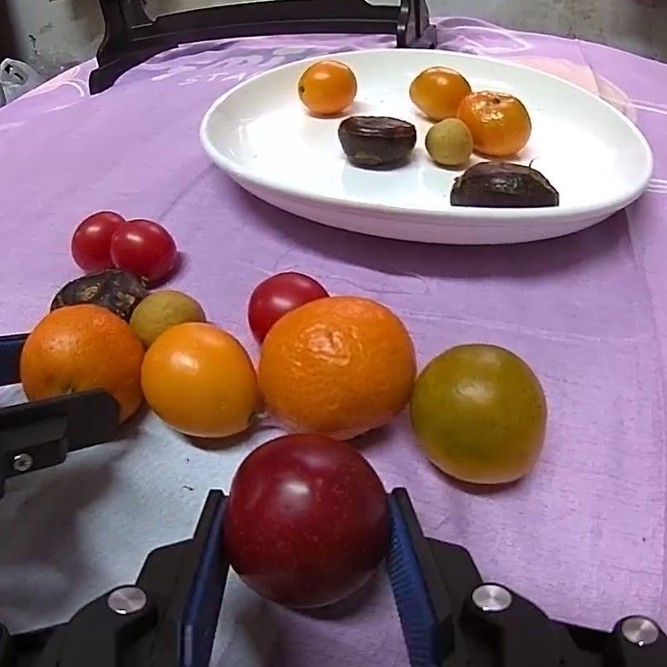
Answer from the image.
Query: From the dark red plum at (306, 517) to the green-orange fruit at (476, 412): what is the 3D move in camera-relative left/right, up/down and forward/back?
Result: right by 4.2 cm, up by 1.8 cm, forward by 2.5 cm
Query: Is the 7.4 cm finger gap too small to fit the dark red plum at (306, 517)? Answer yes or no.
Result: no
